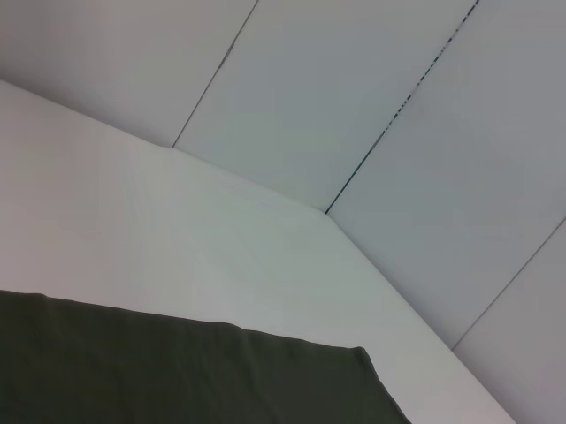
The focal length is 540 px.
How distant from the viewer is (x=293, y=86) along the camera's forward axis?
0.950 meters

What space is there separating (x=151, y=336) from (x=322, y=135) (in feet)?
2.226

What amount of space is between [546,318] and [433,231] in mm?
239

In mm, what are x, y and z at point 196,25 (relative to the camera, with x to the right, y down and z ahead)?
(-121, -289, 819)

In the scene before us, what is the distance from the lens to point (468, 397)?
29.47 inches

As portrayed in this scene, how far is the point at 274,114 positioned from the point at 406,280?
0.388 meters

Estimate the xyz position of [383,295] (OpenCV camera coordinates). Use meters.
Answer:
(0.177, 0.133, 0.903)

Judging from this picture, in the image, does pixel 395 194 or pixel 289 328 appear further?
pixel 395 194

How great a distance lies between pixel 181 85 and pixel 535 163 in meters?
0.583

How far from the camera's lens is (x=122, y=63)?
2.620 ft

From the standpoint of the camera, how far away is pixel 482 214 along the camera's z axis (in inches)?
36.36

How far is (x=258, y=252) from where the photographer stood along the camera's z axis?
0.738 m

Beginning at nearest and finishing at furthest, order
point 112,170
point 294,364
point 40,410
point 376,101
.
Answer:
point 40,410 → point 294,364 → point 112,170 → point 376,101

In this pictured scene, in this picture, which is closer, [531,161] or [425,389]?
[425,389]

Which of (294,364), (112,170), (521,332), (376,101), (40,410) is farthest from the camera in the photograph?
(376,101)

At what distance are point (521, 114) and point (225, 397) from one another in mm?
737

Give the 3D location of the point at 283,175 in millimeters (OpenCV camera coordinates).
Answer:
(12, -79, 1047)

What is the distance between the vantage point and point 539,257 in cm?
84.2

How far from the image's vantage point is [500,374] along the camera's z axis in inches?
33.11

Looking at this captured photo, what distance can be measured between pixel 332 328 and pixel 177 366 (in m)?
0.287

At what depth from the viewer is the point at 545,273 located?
2.728 ft

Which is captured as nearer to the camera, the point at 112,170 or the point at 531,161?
the point at 112,170

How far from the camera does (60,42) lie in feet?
2.449
